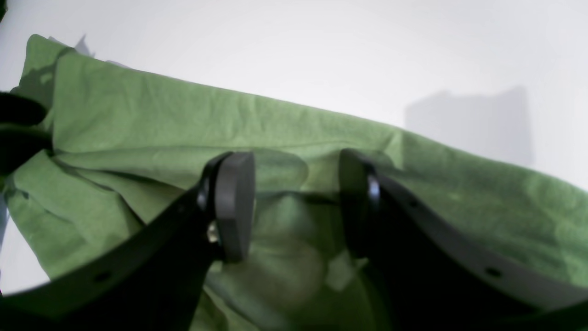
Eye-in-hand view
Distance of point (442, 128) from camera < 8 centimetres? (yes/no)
no

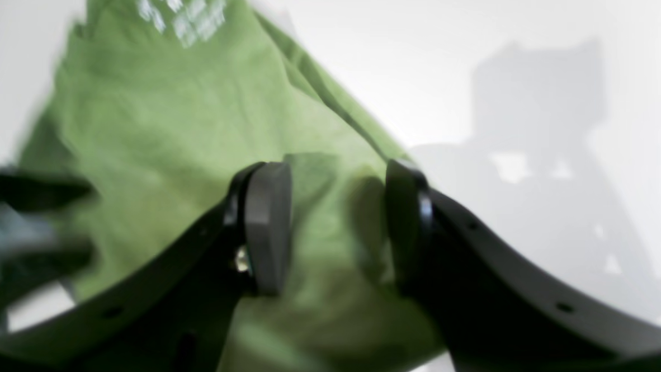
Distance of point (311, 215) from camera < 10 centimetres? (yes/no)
no

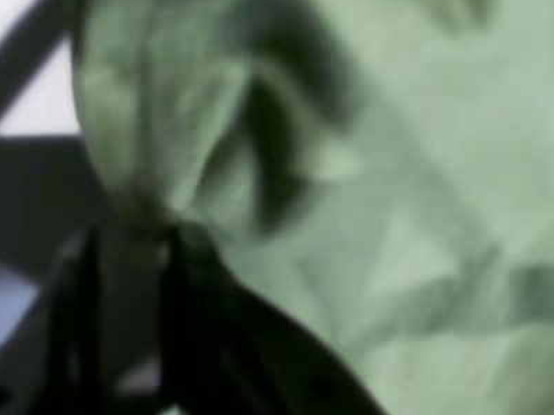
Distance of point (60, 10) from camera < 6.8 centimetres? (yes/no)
no

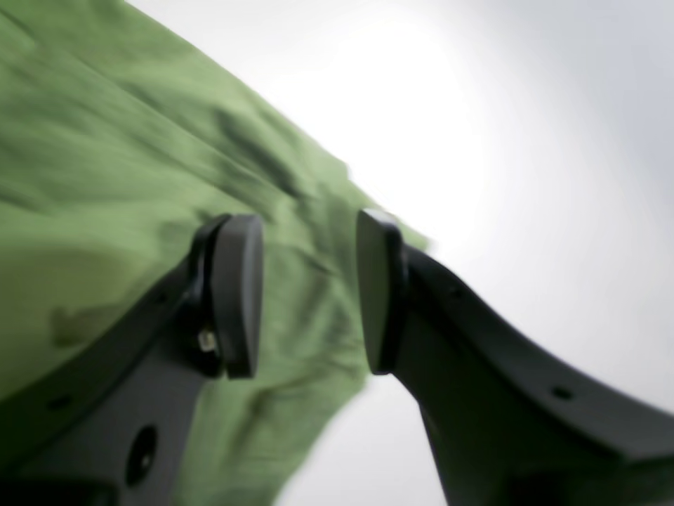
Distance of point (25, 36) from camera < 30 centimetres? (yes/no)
yes

